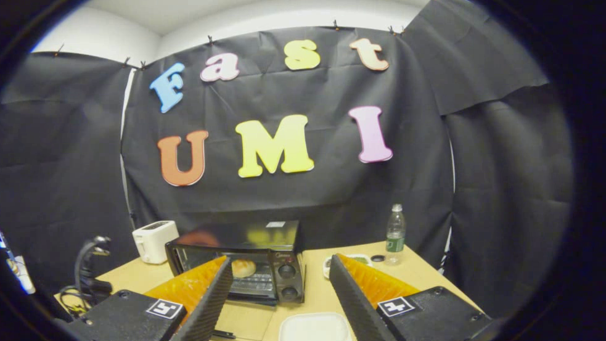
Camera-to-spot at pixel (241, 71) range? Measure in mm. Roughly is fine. Looks like 1011 mm.
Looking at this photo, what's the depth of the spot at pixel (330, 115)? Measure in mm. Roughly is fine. About 969 mm from the camera.
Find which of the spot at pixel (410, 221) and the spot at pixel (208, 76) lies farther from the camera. Looks like the spot at pixel (208, 76).
